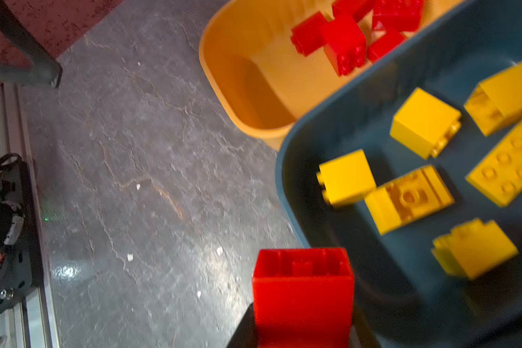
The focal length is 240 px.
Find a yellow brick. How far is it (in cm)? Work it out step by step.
Pixel: (426, 123)
Endpoints: (401, 107), (449, 140)
Span in the image = sqrt((449 - 401)^2 + (140 - 107)^2) = 58 px
Actual span ≈ 4.5 cm
Depth = focal length * actual span / span in the image = 240 * 4.5 / 58 = 18.6 cm
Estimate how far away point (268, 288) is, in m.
0.075
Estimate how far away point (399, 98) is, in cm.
22.2
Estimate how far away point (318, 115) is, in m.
0.186
